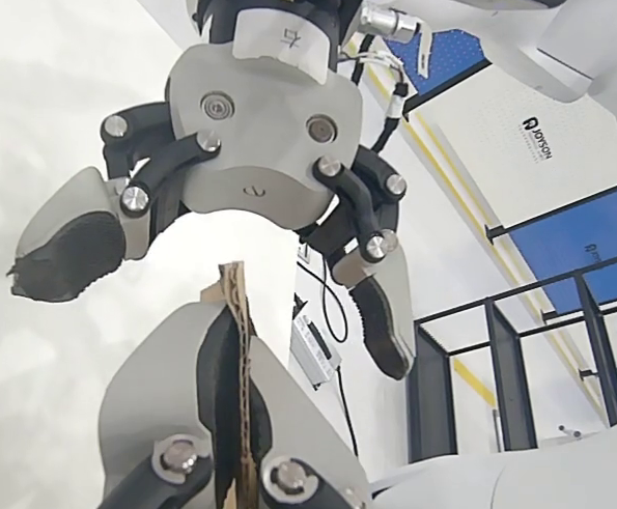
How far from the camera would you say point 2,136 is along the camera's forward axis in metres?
0.365

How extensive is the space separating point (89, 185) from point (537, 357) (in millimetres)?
4447

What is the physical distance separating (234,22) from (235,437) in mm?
155

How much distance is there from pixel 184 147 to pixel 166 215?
0.027 meters

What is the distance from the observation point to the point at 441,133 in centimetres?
386.6

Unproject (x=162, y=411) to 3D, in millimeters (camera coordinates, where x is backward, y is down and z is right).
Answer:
(-94, 31, -29)

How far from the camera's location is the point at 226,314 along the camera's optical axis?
12.3 cm

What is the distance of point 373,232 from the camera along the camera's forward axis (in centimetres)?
18.6

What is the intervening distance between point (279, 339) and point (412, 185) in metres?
2.799

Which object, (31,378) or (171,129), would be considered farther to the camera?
(31,378)

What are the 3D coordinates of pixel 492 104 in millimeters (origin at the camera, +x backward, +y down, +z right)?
(-3697, -988, 1216)

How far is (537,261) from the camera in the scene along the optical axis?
4325 mm

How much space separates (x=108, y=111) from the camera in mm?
473

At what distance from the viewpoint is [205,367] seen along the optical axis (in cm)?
10.5

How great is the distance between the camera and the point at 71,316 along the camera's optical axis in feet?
1.161

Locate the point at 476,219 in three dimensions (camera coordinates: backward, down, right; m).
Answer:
(-4.090, -0.254, 1.276)

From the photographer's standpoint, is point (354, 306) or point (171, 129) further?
point (354, 306)

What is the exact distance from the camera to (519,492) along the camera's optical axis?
0.485 metres

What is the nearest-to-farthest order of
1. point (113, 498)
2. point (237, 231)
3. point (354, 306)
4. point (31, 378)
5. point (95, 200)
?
point (113, 498) → point (95, 200) → point (31, 378) → point (237, 231) → point (354, 306)

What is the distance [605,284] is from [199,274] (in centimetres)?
399.3

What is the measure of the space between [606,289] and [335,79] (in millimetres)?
4206

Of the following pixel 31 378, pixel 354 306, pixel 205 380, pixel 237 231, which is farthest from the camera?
pixel 354 306

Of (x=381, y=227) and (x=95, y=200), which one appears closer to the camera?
(x=95, y=200)
